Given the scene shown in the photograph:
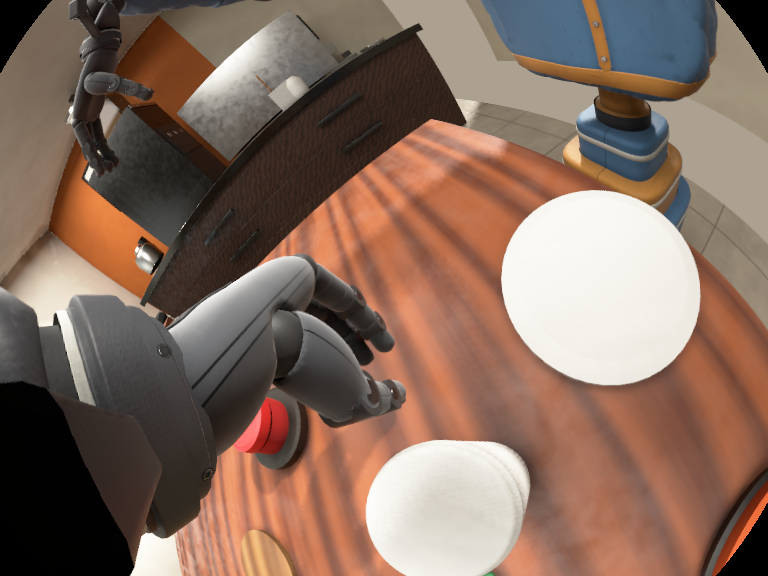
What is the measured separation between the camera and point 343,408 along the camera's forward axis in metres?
0.096

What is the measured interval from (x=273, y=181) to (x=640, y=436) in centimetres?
200.3

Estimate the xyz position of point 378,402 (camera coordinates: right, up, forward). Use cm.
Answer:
(-0.2, -5.2, 11.3)

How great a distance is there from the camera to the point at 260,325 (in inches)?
2.83

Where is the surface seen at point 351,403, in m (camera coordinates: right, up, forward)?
(-0.013, -0.046, 0.098)

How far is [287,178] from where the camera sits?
1677 mm

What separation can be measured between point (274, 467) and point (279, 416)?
6.2cm

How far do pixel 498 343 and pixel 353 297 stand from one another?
11.7 centimetres

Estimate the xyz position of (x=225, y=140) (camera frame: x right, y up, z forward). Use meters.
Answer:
(-1.283, 1.194, 1.645)

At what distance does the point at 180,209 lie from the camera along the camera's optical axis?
1571 millimetres

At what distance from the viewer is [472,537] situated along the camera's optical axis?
6.5 centimetres

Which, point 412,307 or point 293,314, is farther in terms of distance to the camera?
point 412,307

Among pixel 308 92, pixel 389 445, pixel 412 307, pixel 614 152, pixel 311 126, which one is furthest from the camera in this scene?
pixel 311 126

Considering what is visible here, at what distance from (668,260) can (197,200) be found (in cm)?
229.9

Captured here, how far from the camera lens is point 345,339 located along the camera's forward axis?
188mm

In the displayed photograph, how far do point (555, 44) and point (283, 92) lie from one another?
203.4 cm

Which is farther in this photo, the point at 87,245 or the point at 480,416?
the point at 87,245

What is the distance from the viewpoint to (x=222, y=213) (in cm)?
163.8

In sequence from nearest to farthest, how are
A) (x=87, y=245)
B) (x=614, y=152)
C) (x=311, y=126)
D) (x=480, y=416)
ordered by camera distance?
1. (x=480, y=416)
2. (x=614, y=152)
3. (x=311, y=126)
4. (x=87, y=245)

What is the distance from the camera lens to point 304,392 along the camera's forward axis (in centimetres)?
8.5

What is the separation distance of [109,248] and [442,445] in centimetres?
378.5

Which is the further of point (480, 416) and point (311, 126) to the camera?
point (311, 126)

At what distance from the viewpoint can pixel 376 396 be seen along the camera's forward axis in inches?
4.39
